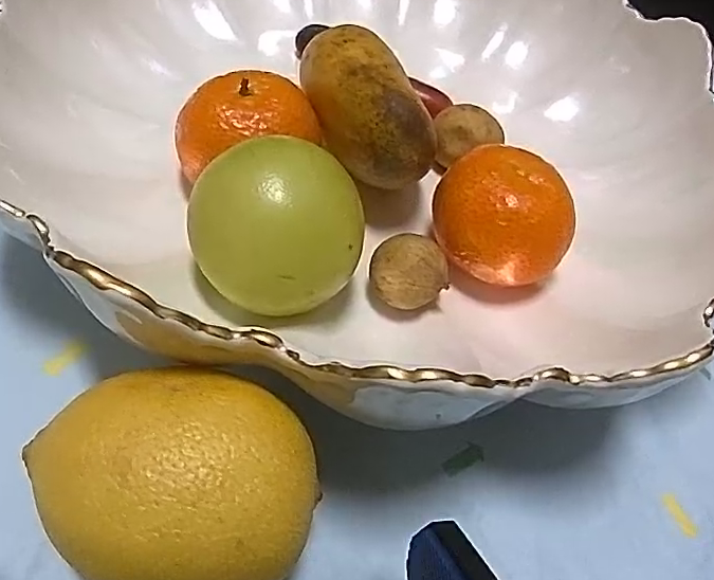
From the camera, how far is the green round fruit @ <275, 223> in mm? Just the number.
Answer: 157
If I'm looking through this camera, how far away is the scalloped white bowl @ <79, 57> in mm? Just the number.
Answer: 221
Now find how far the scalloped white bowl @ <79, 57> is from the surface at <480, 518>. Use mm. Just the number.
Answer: 210
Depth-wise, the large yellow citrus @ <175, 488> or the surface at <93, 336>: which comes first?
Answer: large yellow citrus @ <175, 488>
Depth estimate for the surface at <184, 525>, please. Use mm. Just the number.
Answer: 107
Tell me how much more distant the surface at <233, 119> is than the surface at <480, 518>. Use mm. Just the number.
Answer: 25
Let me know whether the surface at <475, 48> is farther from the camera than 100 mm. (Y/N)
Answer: Y
